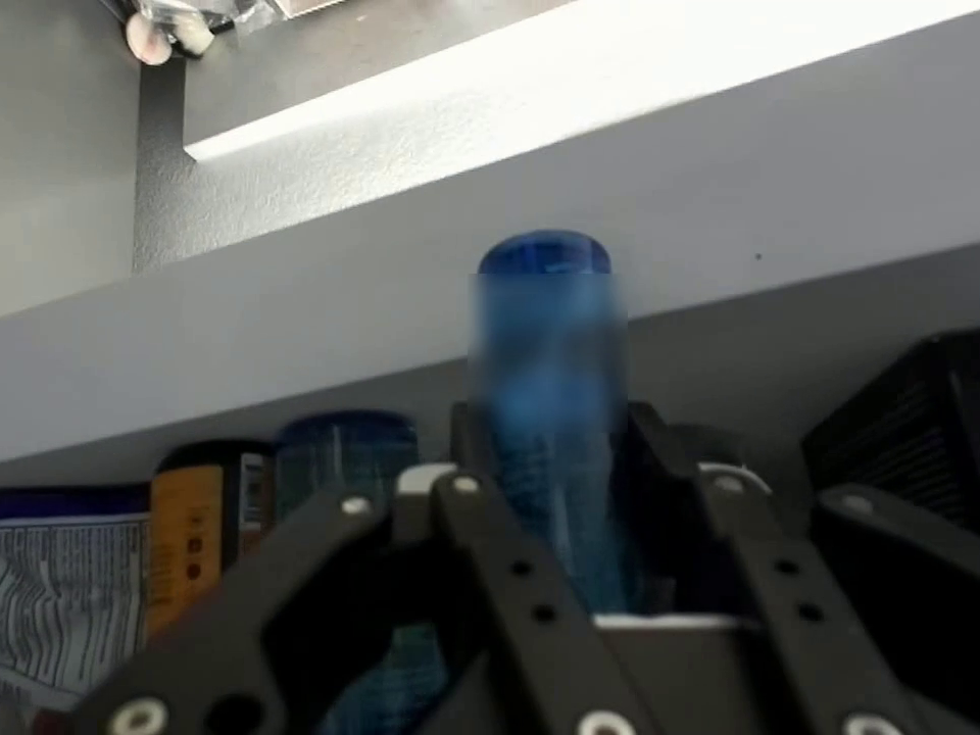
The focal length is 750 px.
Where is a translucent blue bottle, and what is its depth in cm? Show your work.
Pixel: (550, 348)
Endpoints: (493, 426), (614, 419)
Apparent size = √((614 − 493)² + (426 − 419)²) = 121 px
True size ≈ 2.4 cm
Distance from the camera = focal length × true size / apparent size = 750 × 2.4 / 121 = 14.9 cm
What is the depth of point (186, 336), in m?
0.239
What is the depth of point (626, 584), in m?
0.143
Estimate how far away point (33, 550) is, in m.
0.289
